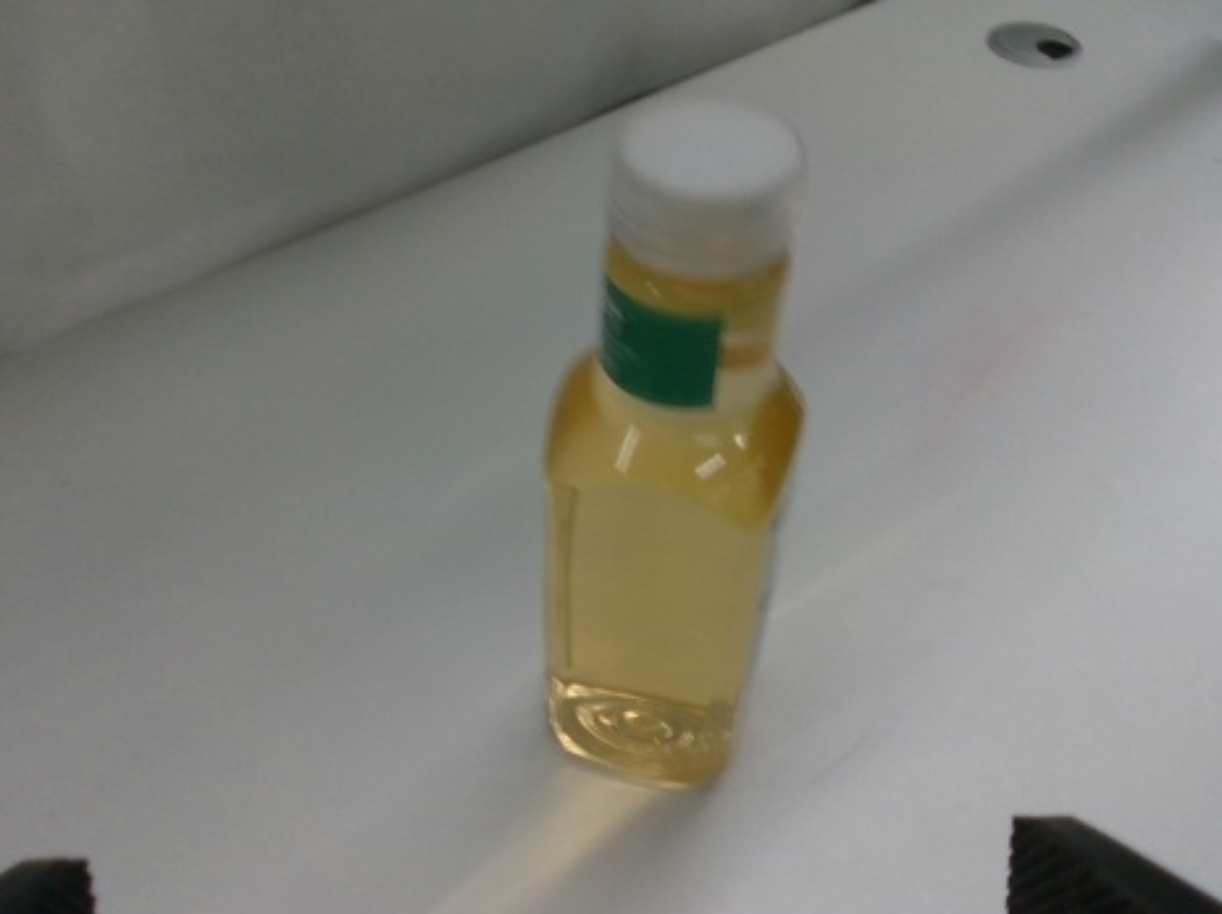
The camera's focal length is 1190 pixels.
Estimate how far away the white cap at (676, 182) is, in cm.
21.4
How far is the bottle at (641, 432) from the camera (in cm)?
25.9
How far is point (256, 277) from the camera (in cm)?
50.6
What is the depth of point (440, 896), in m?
0.334
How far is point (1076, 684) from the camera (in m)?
0.370
